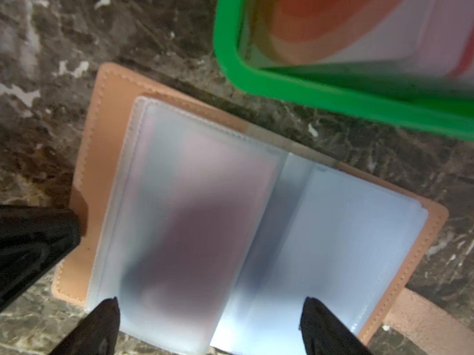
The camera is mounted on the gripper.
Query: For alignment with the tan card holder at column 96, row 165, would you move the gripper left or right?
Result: left
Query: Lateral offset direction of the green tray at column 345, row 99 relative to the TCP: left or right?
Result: right
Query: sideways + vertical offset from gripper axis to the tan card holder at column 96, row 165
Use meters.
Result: 0.049 m to the left / 0.048 m up
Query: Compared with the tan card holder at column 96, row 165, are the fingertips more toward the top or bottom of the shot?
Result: bottom
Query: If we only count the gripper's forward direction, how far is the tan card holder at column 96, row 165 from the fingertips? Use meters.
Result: 0.027 m
